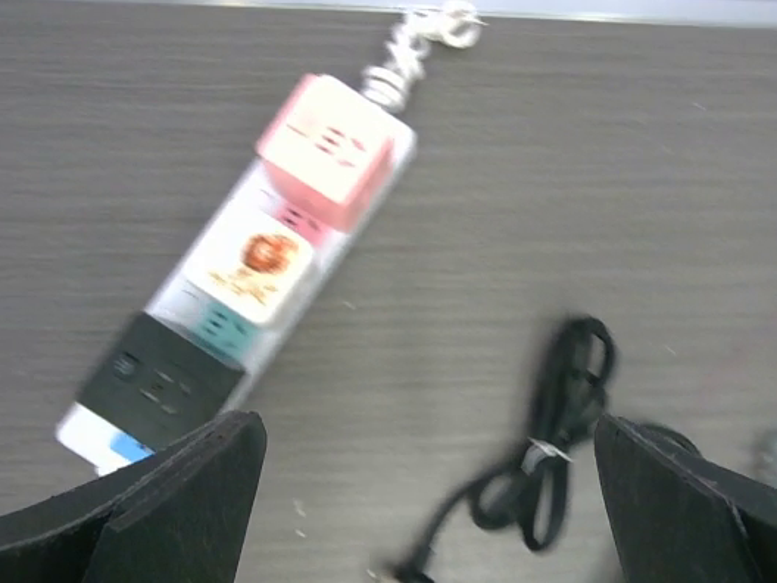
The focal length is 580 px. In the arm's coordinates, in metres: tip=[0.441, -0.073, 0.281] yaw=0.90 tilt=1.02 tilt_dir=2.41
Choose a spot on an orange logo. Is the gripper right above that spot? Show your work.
Orange logo: pixel (264, 262)
Where the gripper would land: (398, 430)
Gap right in the image ≈ -0.078 m
Gap up in the image ≈ 0.092 m
Image right, in the arm's axes = (cos(yaw), sin(yaw)) = (cos(0.90), sin(0.90)) = (0.622, 0.783)
Image up, in the arm's axes = (-sin(yaw), cos(yaw)) = (-0.783, 0.622)
Move = gap right × image right + gap up × image up = -0.078 × (0.622, 0.783) + 0.092 × (-0.783, 0.622) = (-0.121, -0.004) m
New position = tip + move = (0.441, -0.073) + (-0.121, -0.004) = (0.320, -0.077) m
Length of the move = √((-0.121)² + (-0.004)²) = 0.121 m
Lined up (within 0.02 m)? 0.121 ≥ 0.02, so no
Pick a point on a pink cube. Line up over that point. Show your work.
Pink cube: pixel (328, 143)
Where the gripper would land: (398, 430)
Gap right in the image ≈ -0.043 m
Gap up in the image ≈ 0.162 m
Image right, in the arm's axes = (cos(yaw), sin(yaw)) = (cos(0.90), sin(0.90)) = (0.622, 0.783)
Image up, in the arm's axes = (-sin(yaw), cos(yaw)) = (-0.783, 0.622)
Move = gap right × image right + gap up × image up = -0.043 × (0.622, 0.783) + 0.162 × (-0.783, 0.622) = (-0.154, 0.067) m
New position = tip + move = (0.441, -0.073) + (-0.154, 0.067) = (0.287, -0.006) m
Length of the move = √((-0.154)² + 0.067²) = 0.168 m
Already lined up (within 0.02 m)? 0.168 ≥ 0.02, so no
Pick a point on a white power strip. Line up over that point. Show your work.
White power strip: pixel (93, 435)
Where the gripper would land: (398, 430)
Gap right in the image ≈ -0.193 m
Gap up in the image ≈ -0.003 m
Image right, in the arm's axes = (cos(yaw), sin(yaw)) = (cos(0.90), sin(0.90)) = (0.622, 0.783)
Image up, in the arm's axes = (-sin(yaw), cos(yaw)) = (-0.783, 0.622)
Move = gap right × image right + gap up × image up = -0.193 × (0.622, 0.783) + (-0.003) × (-0.783, 0.622) = (-0.118, -0.153) m
New position = tip + move = (0.441, -0.073) + (-0.118, -0.153) = (0.323, -0.226) m
Length of the move = √((-0.118)² + (-0.153)²) = 0.193 m
Already lined up (within 0.02 m)? 0.193 ≥ 0.02, so no
